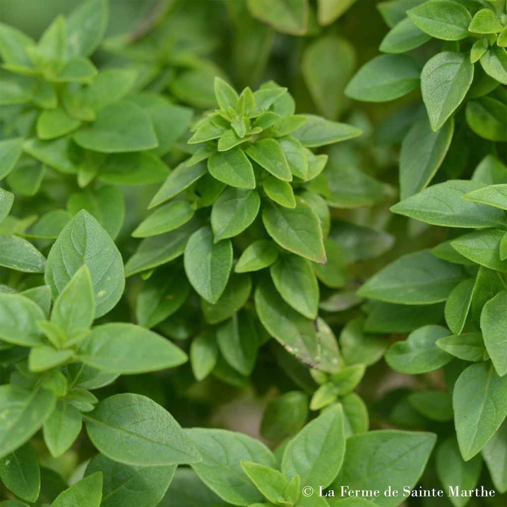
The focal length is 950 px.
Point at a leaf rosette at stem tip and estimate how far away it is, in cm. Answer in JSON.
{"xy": [249, 221], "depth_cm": 18.7}
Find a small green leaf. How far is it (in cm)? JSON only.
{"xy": [138, 431], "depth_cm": 16.7}
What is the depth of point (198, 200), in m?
0.198
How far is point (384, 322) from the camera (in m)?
0.207
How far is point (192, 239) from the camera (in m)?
0.195
